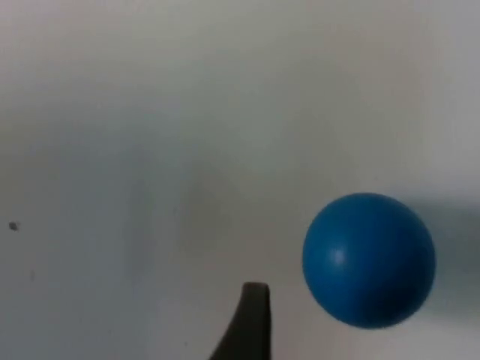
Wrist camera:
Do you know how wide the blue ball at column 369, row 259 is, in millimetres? 44
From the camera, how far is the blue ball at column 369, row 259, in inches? 5.8
